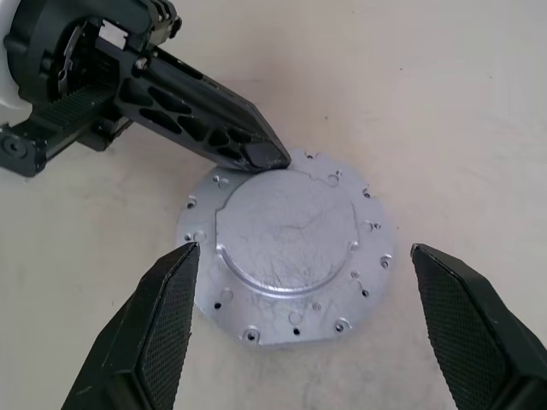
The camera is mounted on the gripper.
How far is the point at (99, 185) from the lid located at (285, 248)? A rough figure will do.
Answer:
~11 centimeters
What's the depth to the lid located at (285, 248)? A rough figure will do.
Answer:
~15 centimeters
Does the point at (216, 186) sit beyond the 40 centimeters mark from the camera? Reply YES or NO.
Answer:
NO
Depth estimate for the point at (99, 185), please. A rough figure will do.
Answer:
~18 centimeters
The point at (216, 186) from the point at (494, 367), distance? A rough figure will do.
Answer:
~13 centimeters
